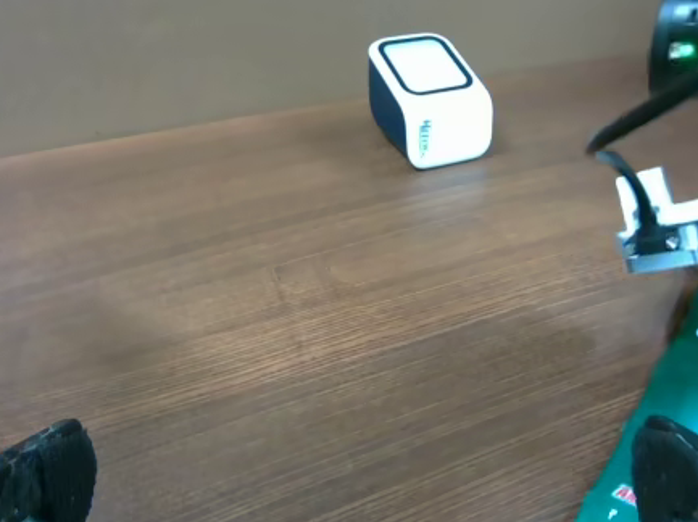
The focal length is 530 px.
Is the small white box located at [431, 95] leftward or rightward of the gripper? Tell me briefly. Right, no doubt.
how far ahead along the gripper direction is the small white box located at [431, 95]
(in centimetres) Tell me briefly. 41.2 centimetres in the pointing direction.
